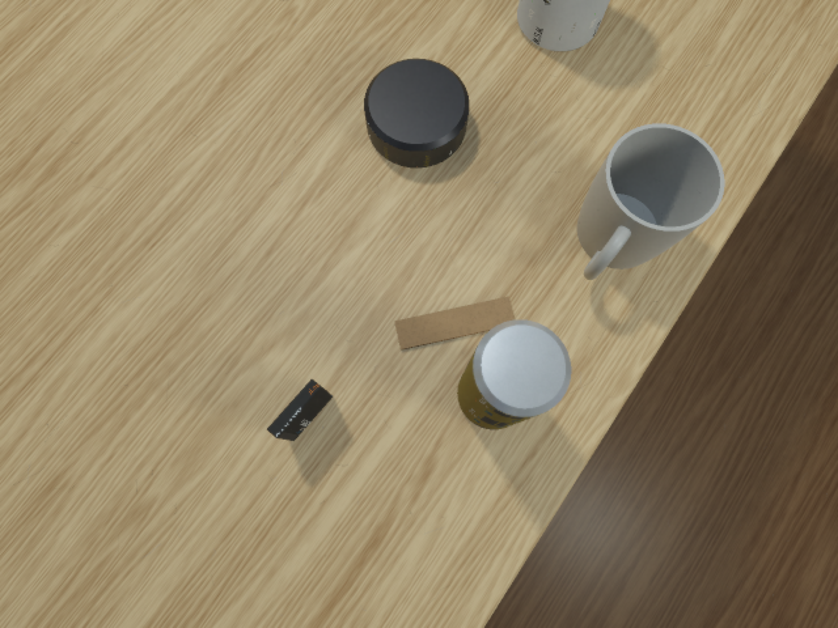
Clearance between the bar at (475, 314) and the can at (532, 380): 22 millimetres
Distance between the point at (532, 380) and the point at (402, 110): 259 millimetres
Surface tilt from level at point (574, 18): 90°
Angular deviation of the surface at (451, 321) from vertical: 90°
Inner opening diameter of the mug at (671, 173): 72 millimetres
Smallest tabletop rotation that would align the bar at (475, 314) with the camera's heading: 76°
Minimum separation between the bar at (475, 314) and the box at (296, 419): 62 millimetres
